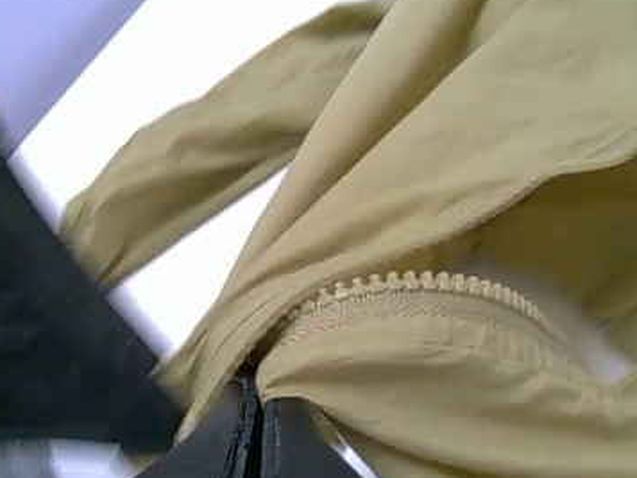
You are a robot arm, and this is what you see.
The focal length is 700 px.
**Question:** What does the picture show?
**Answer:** A close-up of a tan garment with a chunky-toothed zipper lying on a white surface, with dark gripper parts at the lower left.

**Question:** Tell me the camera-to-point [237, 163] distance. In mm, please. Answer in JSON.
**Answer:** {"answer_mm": 452}

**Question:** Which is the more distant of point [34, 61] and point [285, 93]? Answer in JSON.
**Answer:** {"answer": "point [34, 61]"}

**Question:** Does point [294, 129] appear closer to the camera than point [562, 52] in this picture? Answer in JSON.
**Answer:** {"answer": false}

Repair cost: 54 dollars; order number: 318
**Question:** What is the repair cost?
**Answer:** The repair cost is 54 dollars.

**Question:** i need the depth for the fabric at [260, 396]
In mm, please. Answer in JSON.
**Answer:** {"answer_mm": 126}

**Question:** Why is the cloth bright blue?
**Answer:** It isn't blue; it's tan.

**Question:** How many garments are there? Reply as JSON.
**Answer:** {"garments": 1}

